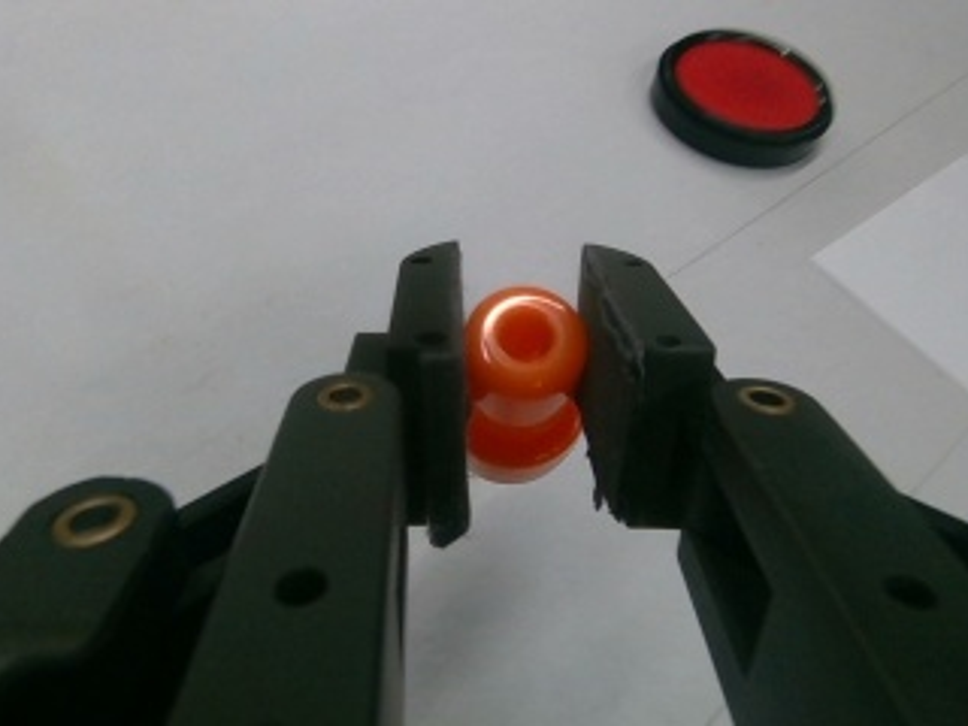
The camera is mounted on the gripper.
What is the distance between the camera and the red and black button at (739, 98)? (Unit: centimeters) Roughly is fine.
24 centimeters
